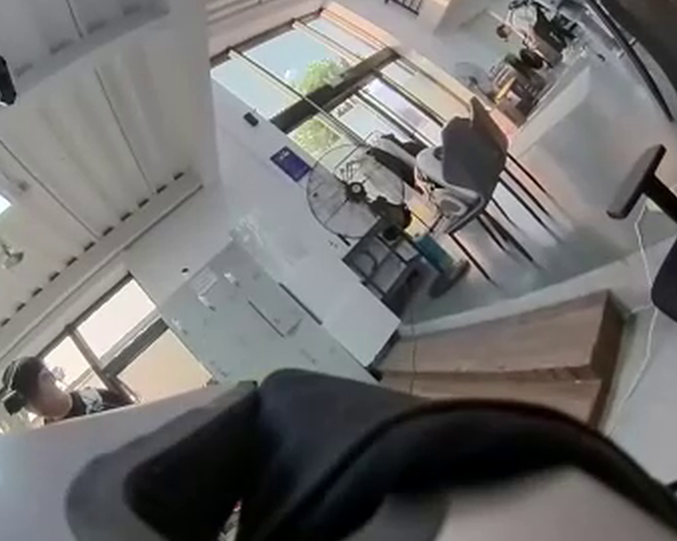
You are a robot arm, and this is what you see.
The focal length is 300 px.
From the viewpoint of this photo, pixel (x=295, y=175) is 337 cm away.
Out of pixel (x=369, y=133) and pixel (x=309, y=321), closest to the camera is pixel (x=309, y=321).
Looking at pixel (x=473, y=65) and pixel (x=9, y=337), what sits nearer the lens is pixel (x=9, y=337).
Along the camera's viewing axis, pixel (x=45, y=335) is 221 cm out.
